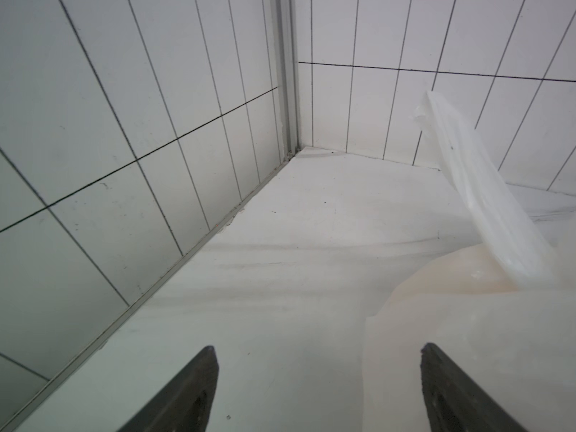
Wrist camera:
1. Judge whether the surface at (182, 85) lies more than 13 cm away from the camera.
Yes
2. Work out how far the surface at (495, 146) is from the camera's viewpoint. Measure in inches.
Around 14.1 in
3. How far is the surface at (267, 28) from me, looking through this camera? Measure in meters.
Around 0.393 m
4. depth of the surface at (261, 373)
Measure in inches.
Around 7.1 in
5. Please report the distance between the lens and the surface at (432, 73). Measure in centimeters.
Around 35.0 cm
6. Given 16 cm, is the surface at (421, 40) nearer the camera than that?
No
